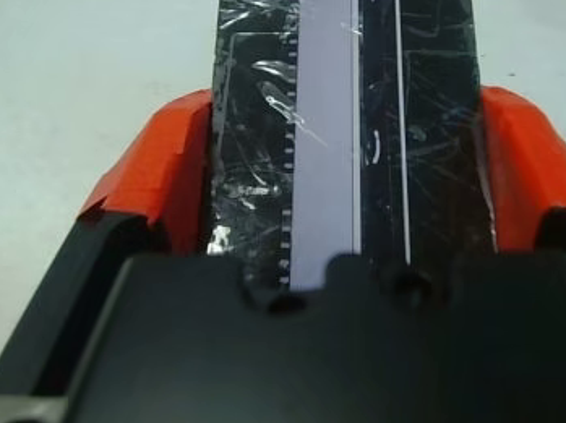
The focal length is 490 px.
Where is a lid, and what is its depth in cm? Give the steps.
Position in the image: (343, 106)
Edge pixels: (217, 94), (478, 103)
Size in the image = √((478 − 217)² + (103 − 94)²) = 261 px
Real size ≈ 6.0 cm
Depth = focal length × real size / size in the image = 490 × 6.0 / 261 = 11.3 cm
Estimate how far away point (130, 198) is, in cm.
8.2
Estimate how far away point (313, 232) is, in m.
0.10
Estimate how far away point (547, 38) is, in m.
0.23
